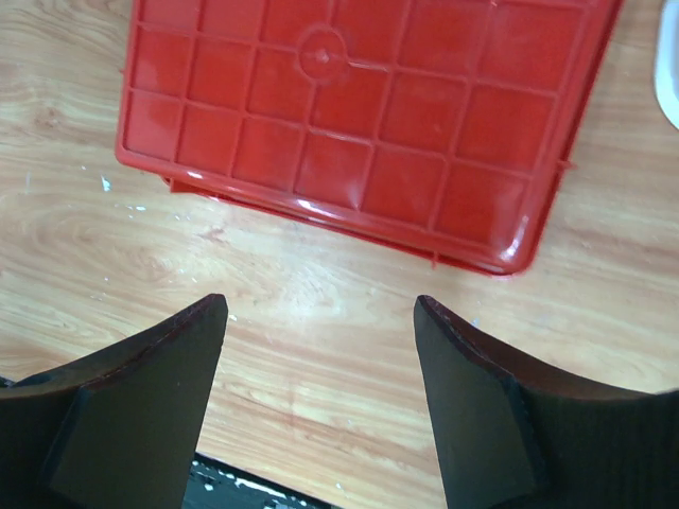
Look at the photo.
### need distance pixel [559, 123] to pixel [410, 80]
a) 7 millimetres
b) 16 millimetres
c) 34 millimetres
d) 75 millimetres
d) 75 millimetres

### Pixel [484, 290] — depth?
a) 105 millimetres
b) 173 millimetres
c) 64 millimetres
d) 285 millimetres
d) 285 millimetres

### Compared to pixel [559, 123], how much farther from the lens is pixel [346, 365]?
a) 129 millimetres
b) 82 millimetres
a) 129 millimetres

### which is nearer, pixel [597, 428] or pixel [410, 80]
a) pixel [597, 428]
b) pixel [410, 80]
a) pixel [597, 428]

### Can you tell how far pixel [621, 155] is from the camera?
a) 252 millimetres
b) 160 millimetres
a) 252 millimetres

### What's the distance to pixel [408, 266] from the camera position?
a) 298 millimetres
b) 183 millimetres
a) 298 millimetres

